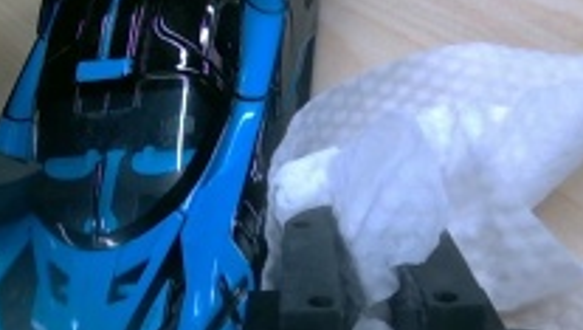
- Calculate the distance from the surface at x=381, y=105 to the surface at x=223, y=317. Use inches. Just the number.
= 1.9
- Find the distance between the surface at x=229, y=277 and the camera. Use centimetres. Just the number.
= 10.3
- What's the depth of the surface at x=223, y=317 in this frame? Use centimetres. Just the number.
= 10.3
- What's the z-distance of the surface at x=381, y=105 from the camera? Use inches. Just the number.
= 4.5
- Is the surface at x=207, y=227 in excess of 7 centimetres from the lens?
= Yep
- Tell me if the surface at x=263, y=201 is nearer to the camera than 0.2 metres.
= Yep
